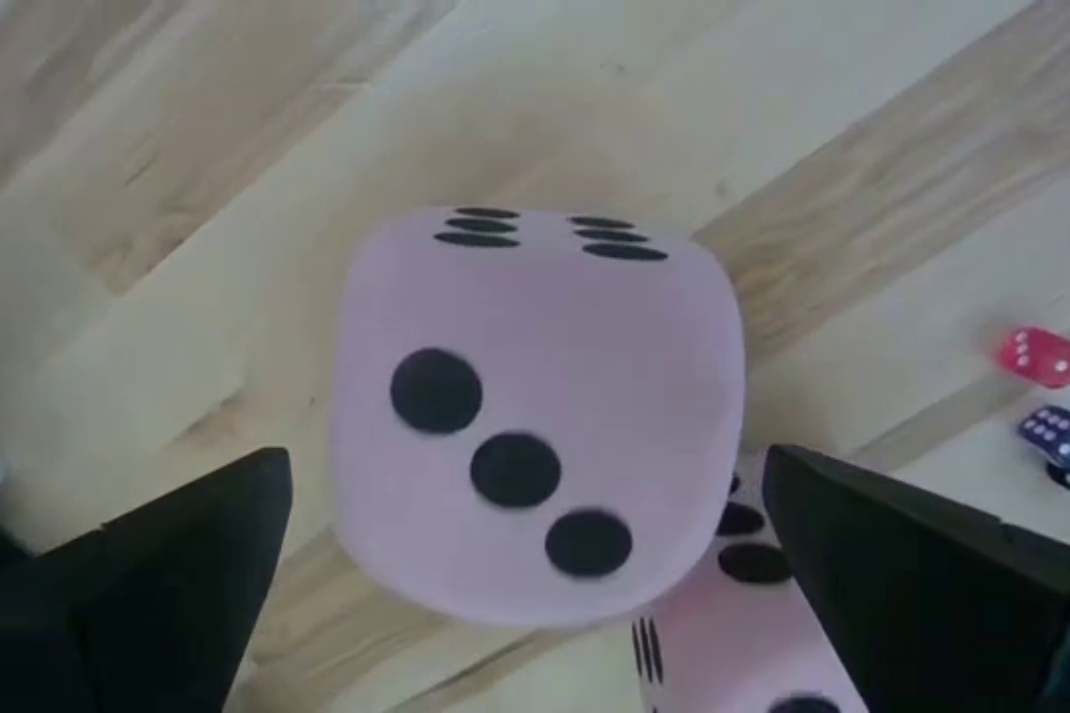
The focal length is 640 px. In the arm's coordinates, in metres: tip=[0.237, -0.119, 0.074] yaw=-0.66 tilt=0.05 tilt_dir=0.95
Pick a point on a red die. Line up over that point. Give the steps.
Red die: at (1039, 355)
Going straight down, the gripper lands at: (532, 450)
Offset right in the picture ≈ 0.150 m
Offset up in the picture ≈ -0.003 m
Picture right, in the arm's axes = (cos(yaw), sin(yaw)) = (cos(-0.66), sin(-0.66)) = (0.790, -0.613)
Picture up, in the arm's axes = (-sin(yaw), cos(yaw)) = (0.613, 0.790)
Move = offset right × picture right + offset up × picture up = 0.150 × (0.790, -0.613) + (-0.003) × (0.613, 0.790) = (0.117, -0.094) m
Target = tip + move = (0.237, -0.119) + (0.117, -0.094) = (0.354, -0.213) m
Distance to move = √(0.117² + (-0.094)²) = 0.150 m
Lined up before moving (within 0.02 m)? 0.150 ≥ 0.02, so no
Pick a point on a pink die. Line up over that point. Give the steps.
Pink die: at (537, 383)
Going straight down, the gripper lands at: (532, 450)
Offset right in the picture ≈ 0.001 m
Offset up in the picture ≈ 0.013 m
Picture right, in the arm's axes = (cos(yaw), sin(yaw)) = (cos(-0.66), sin(-0.66)) = (0.790, -0.613)
Picture up, in the arm's axes = (-sin(yaw), cos(yaw)) = (0.613, 0.790)
Move = offset right × picture right + offset up × picture up = 0.001 × (0.790, -0.613) + 0.013 × (0.613, 0.790) = (0.009, 0.010) m
Target = tip + move = (0.237, -0.119) + (0.009, 0.010) = (0.246, -0.109) m
Distance to move = √(0.009² + 0.010²) = 0.013 m
Lined up before moving (within 0.02 m)? 0.013 < 0.02, so yes
